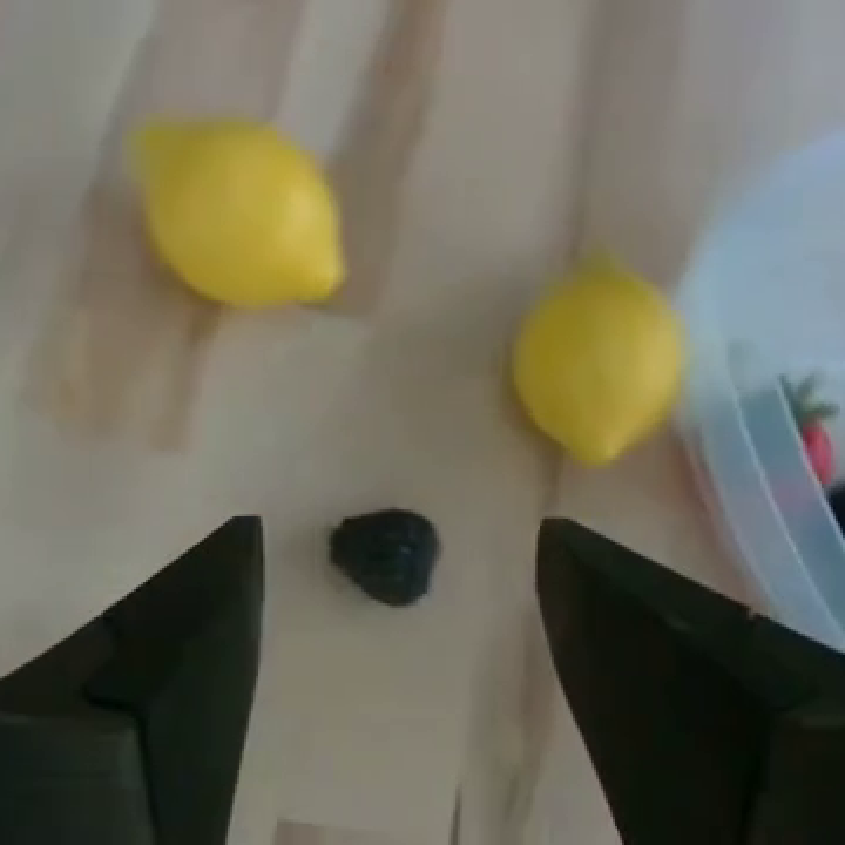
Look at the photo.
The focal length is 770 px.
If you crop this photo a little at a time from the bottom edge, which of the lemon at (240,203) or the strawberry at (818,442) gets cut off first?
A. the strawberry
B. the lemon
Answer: A
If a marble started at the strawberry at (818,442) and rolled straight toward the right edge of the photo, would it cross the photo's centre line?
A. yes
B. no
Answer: B
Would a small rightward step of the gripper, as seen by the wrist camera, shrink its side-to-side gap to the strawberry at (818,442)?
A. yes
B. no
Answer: A
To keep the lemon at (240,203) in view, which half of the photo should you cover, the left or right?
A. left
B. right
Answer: B
